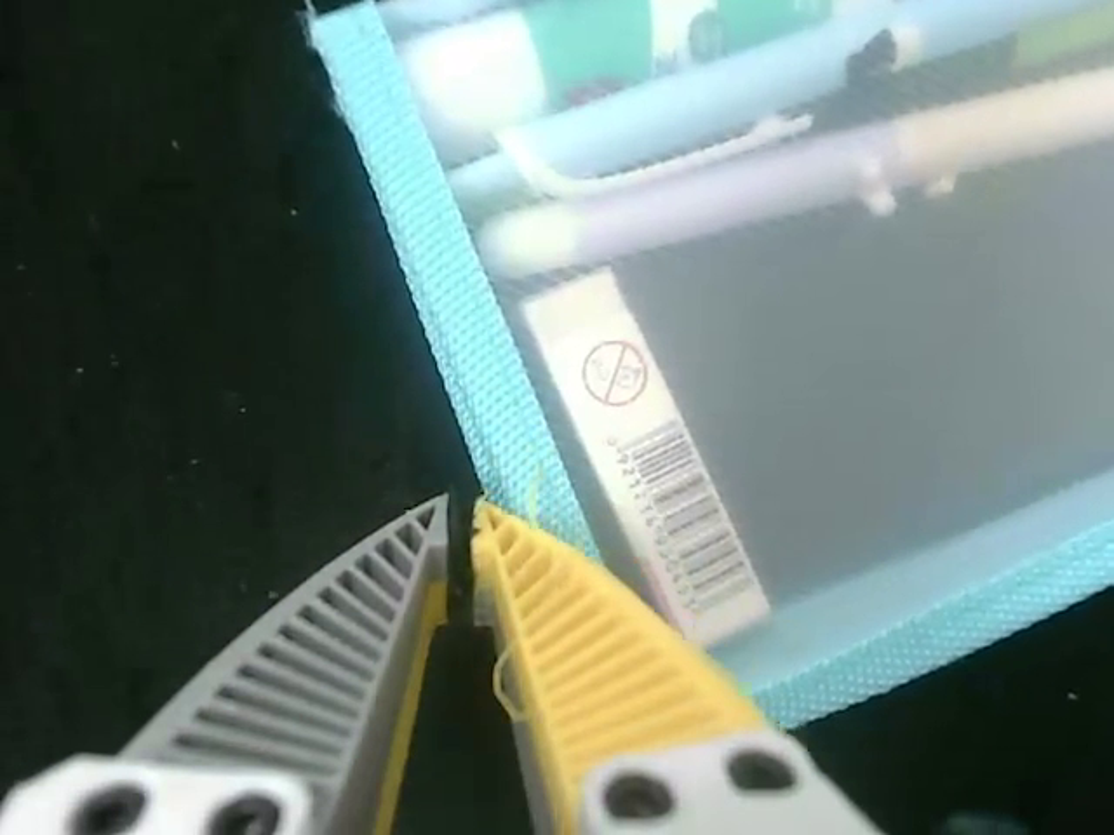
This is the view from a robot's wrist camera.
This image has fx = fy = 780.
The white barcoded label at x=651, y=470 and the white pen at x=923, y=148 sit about 85 millimeters from each other.
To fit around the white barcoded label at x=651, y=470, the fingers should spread 19 millimeters.
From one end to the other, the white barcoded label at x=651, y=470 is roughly 72 millimeters.
